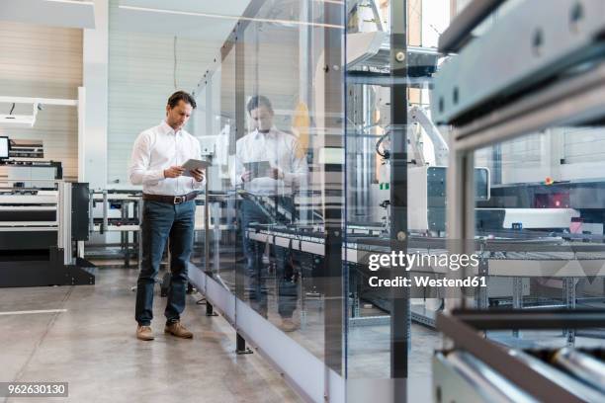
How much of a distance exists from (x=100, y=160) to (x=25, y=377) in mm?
5721

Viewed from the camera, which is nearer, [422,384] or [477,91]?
[477,91]

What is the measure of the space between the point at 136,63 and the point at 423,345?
708cm

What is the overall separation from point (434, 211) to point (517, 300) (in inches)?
48.4

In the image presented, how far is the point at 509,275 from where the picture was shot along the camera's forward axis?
2.62 metres

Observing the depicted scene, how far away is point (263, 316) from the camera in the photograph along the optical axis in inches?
97.6

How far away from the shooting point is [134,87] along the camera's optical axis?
8.34 metres

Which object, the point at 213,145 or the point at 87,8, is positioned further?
the point at 87,8

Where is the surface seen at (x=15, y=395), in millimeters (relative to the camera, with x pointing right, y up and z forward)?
(-1225, -829, 2336)

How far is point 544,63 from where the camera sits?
16.5 inches

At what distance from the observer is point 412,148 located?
2.03 m

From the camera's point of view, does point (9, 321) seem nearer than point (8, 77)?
Yes

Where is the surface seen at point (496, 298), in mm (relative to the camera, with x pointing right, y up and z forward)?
(1200, -601, 3381)

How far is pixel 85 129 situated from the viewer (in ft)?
25.7

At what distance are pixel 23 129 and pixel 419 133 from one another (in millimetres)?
7045

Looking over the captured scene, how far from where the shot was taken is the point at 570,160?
13.1 feet

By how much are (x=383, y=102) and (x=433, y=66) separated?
14.3 inches

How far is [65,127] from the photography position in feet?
26.9

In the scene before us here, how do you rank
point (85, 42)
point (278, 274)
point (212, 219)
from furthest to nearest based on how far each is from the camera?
point (85, 42) > point (212, 219) > point (278, 274)

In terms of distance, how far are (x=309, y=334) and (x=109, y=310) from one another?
9.21 feet

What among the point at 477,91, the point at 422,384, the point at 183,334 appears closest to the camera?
the point at 477,91

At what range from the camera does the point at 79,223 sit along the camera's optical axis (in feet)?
17.8

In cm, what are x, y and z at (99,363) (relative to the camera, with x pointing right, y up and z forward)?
(-104, -83, 281)
